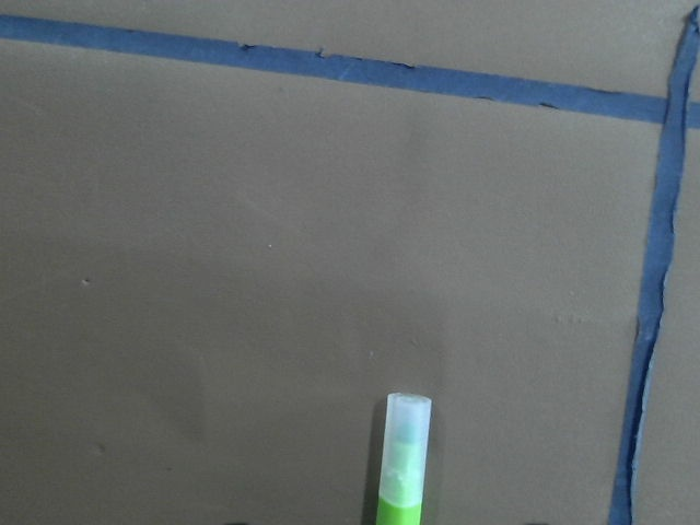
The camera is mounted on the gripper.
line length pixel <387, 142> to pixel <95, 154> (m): 0.116
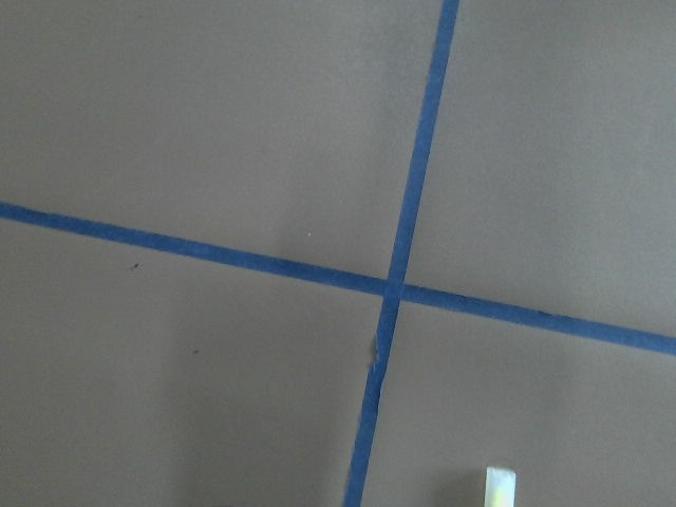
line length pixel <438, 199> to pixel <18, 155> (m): 0.270
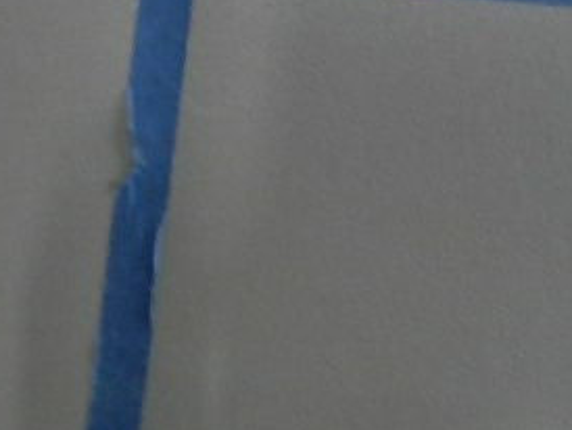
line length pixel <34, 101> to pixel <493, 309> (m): 0.094
